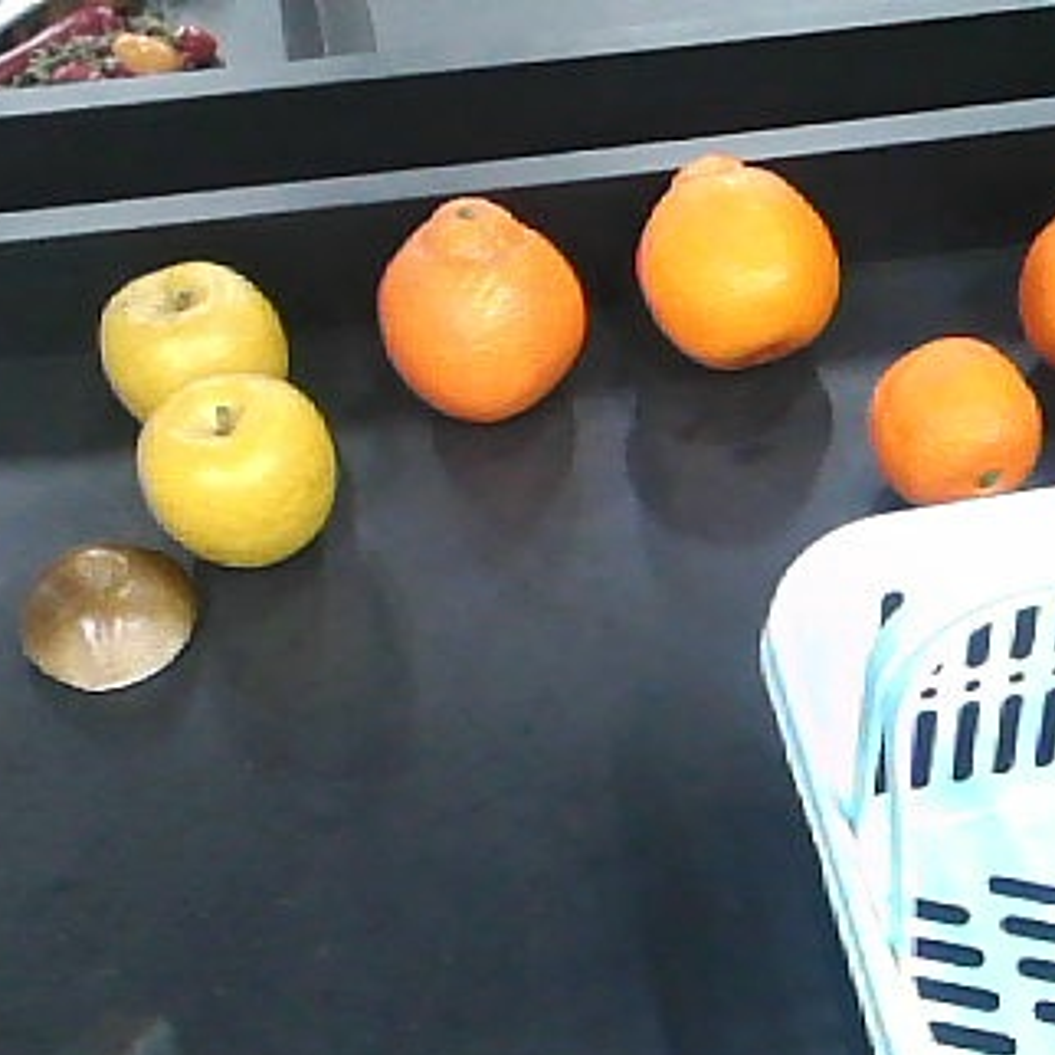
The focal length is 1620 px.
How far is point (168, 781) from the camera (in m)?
0.644
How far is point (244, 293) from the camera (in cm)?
73.0
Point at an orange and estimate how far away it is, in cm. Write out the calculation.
Position in the image: (738, 260)
Opposite edges: (663, 194), (811, 342)
Span in the image = sqrt((811 - 663)^2 + (342 - 194)^2) = 209 px
True span ≈ 9.5 cm
Distance = focal length * true span / span in the image = 1620 * 9.5 / 209 = 73.6 cm
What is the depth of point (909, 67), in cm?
87.0
